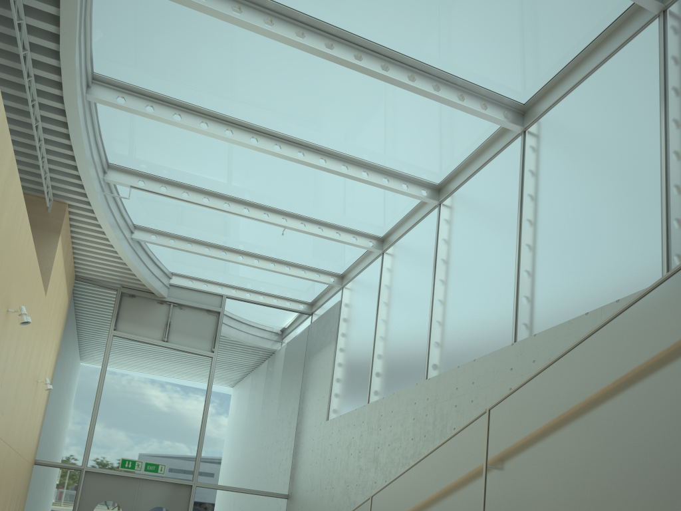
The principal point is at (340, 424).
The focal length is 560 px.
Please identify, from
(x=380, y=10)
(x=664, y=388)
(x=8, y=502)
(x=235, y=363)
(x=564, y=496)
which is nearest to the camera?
(x=664, y=388)

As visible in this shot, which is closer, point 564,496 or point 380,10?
point 564,496

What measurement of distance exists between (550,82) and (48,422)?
30.3 ft

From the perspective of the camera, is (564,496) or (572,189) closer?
(564,496)

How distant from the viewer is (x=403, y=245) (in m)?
8.72

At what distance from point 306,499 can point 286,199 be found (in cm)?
522

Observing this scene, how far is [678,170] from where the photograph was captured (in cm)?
432

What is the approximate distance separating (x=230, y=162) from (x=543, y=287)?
4551mm

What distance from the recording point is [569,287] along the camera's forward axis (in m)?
5.19

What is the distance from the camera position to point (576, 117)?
5.52m

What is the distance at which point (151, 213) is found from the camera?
29.7ft

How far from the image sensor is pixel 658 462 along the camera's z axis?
2.27 m

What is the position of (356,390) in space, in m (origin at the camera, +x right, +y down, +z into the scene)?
(0.26, -0.57, 9.42)

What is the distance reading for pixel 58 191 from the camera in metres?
7.65

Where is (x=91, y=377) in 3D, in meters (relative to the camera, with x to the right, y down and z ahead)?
(-4.63, -0.88, 10.51)

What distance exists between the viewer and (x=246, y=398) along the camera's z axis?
458 inches

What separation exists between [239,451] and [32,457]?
3.69 metres

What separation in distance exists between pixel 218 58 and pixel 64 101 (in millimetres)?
1634

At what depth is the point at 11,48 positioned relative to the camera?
5.20 meters

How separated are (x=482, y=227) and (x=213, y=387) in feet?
21.4

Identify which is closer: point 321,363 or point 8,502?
point 8,502

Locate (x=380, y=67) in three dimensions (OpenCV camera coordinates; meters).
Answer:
(0.39, -3.55, 5.62)

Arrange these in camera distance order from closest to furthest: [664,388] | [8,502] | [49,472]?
[664,388], [8,502], [49,472]
